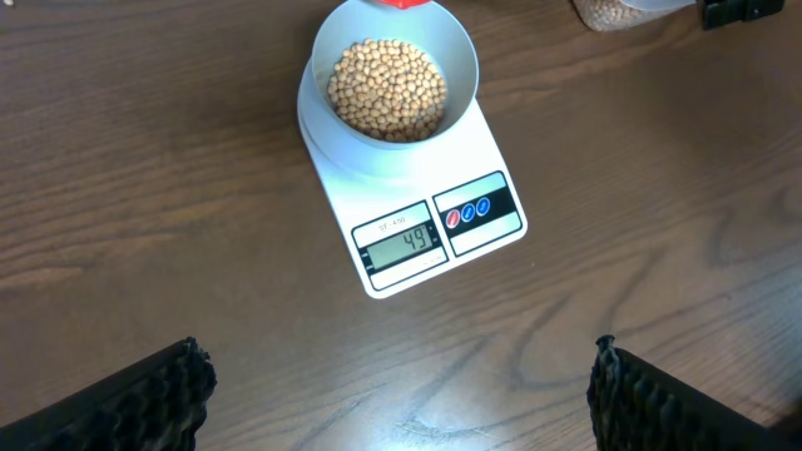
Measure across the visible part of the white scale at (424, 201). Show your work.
Physical span ≈ 15.1 cm
Edges: (325, 189), (487, 125)
Span in the image = sqrt((487 - 325)^2 + (189 - 125)^2) = 174 px
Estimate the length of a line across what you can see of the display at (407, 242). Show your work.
Physical span ≈ 5.2 cm
Edges: (371, 258), (429, 234)
Span in the image = sqrt((429 - 371)^2 + (258 - 234)^2) = 63 px
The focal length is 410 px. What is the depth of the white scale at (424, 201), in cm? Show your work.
Distance from the camera = focal length * physical span / span in the image = 410 * 15.1 / 174 = 35.6 cm
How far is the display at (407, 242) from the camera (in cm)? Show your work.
Distance from the camera = focal length * physical span / span in the image = 410 * 5.2 / 63 = 33.8 cm
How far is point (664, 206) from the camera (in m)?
0.399
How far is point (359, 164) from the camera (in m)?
0.310
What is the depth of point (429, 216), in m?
0.340
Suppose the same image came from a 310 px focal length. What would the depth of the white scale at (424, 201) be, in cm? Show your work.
Distance from the camera = focal length * physical span / span in the image = 310 * 15.1 / 174 = 26.9 cm
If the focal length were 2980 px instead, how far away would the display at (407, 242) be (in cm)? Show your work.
Distance from the camera = focal length * physical span / span in the image = 2980 * 5.2 / 63 = 246.0 cm
